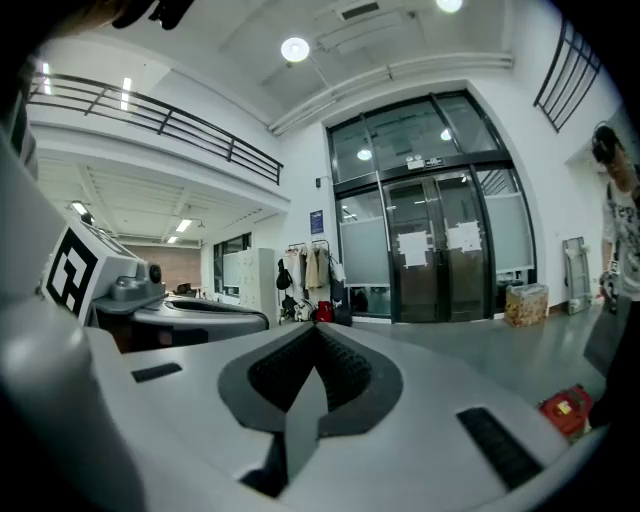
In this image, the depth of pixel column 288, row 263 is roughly 2.84 m.
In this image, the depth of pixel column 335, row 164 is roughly 3.14 m.
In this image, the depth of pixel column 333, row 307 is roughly 2.34 m.
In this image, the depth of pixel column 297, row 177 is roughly 3.25 m.
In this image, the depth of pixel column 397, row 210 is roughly 2.39 m.
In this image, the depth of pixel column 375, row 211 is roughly 2.66 m.
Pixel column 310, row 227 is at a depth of 2.96 m.
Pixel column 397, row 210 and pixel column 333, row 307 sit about 1.96 m from each other.
